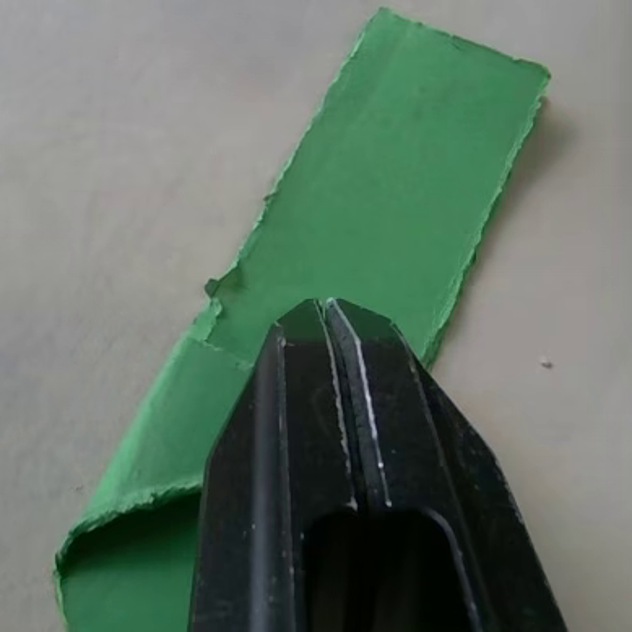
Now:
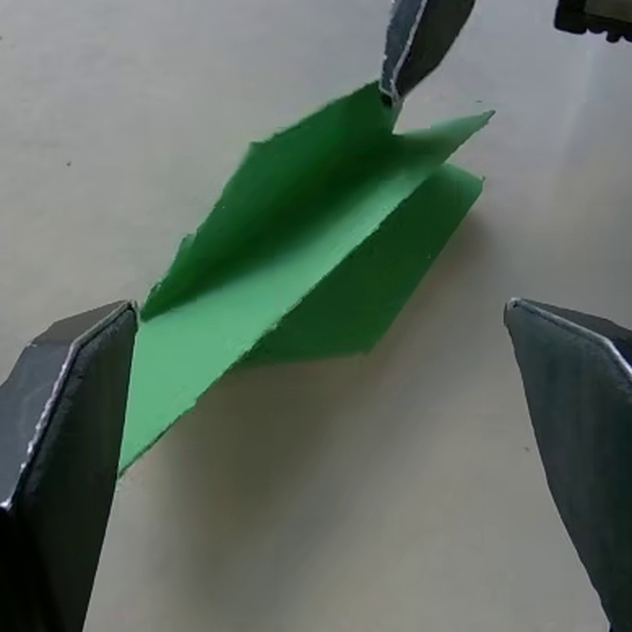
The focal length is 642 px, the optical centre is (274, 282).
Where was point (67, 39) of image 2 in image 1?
out of view
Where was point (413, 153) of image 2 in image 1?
moved
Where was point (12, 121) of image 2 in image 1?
out of view
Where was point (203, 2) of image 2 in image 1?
out of view
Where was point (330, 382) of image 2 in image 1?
hidden
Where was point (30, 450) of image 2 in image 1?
on the gripper
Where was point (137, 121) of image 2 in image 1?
out of view
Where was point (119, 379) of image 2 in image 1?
on the gripper
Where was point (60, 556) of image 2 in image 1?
on the gripper
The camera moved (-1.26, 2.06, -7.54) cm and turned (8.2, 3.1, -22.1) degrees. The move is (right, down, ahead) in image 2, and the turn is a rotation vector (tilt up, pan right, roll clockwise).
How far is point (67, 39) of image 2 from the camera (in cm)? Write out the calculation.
Match in image 1: out of view, so can't triangulate
Estimated depth ≈ 19.5 cm
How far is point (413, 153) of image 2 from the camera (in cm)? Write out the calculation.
Match in image 1: it moved, so can't triangulate
Estimated depth ≈ 18.4 cm
